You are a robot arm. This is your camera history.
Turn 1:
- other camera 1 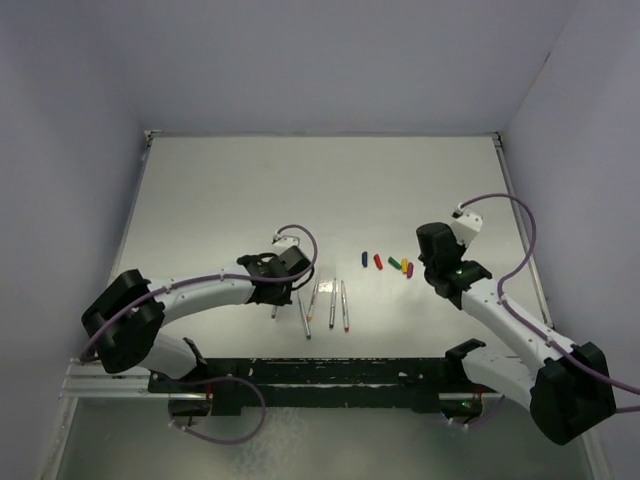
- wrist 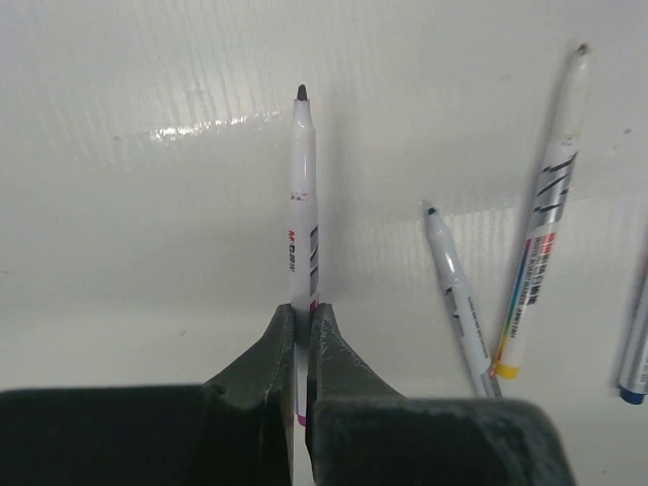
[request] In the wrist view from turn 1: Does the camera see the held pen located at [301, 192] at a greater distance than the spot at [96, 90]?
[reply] Nope.
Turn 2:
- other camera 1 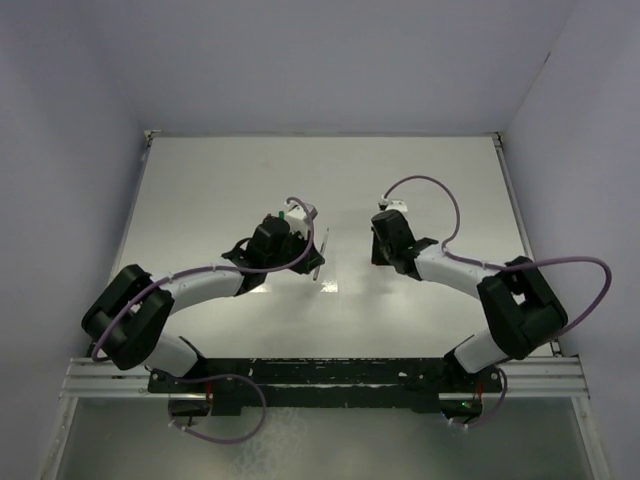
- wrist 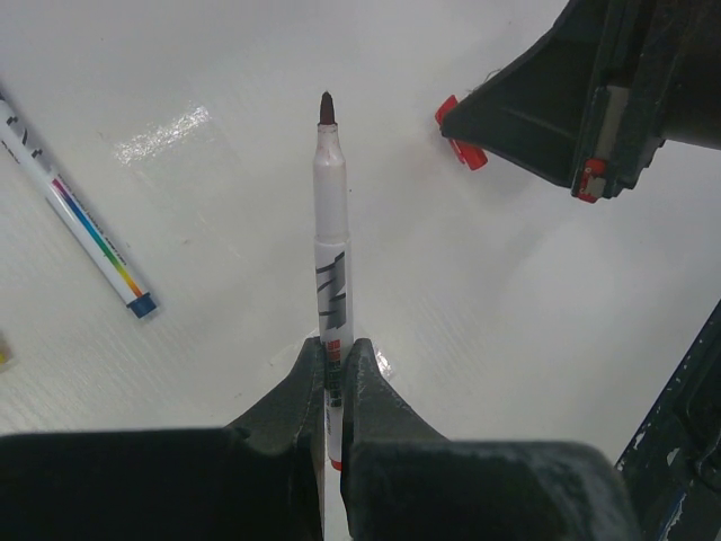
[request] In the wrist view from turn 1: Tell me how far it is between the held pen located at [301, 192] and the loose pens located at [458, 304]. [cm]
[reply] 8.4
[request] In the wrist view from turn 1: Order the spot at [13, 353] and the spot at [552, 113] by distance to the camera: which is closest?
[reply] spot at [552, 113]
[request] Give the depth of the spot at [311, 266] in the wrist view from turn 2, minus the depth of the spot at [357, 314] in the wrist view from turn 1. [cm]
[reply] 5.5
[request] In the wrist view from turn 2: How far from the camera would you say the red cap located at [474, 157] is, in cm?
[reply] 26.4
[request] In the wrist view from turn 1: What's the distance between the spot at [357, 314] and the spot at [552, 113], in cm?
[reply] 10.5
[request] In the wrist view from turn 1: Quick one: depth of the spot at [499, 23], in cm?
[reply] 12.7
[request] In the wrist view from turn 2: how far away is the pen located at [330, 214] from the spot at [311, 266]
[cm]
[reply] 11.5
